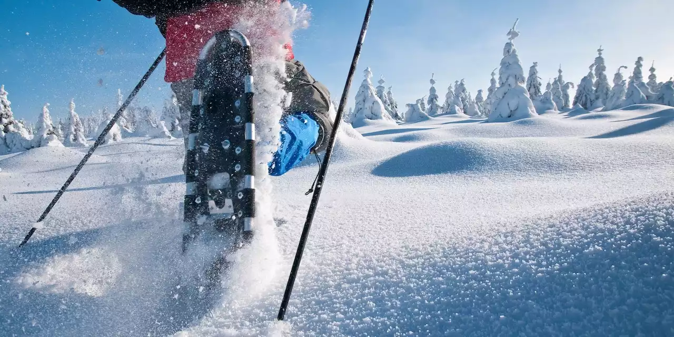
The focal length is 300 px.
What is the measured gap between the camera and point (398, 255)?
135cm

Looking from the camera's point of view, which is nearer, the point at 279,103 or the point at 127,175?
the point at 279,103

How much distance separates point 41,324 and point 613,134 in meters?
11.4

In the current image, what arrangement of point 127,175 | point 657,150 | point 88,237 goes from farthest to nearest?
point 657,150 → point 127,175 → point 88,237

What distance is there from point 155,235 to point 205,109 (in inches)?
35.9

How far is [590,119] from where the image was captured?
15867 millimetres

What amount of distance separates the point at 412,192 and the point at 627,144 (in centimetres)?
379

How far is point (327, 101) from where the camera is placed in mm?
2123

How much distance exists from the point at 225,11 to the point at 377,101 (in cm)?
2789

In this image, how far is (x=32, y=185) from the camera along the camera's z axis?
4.97 m

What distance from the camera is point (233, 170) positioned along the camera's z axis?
1.49 meters

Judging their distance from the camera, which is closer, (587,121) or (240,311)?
(240,311)

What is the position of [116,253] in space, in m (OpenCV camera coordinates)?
(-1.29, 0.50, 1.74)

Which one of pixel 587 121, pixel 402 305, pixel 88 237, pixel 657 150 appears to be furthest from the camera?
pixel 587 121

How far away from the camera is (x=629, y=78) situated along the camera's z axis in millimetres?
29984

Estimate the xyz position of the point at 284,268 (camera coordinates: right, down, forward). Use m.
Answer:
(-0.26, 0.50, 1.48)

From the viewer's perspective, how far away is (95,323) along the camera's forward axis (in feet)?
3.94

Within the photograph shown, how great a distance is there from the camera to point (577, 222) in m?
1.13

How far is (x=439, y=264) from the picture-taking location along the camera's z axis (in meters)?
1.18

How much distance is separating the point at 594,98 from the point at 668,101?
9663 mm

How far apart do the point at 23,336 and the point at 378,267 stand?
1397mm

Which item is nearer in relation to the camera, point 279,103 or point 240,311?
point 240,311

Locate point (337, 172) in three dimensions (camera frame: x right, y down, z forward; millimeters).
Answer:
(4, 75, 5000)
